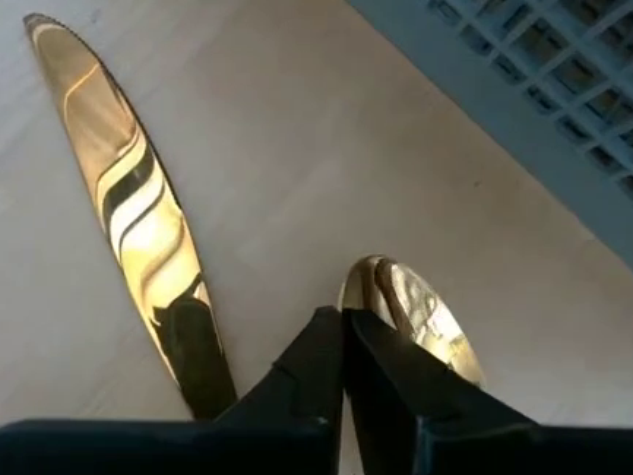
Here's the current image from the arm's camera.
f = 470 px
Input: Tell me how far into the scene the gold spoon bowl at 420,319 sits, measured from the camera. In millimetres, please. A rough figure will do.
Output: Approximately 119 millimeters
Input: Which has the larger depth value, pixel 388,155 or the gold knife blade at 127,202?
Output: Pixel 388,155
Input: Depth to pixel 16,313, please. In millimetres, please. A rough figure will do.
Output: Approximately 103 millimeters
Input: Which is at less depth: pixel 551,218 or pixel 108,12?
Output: Pixel 108,12
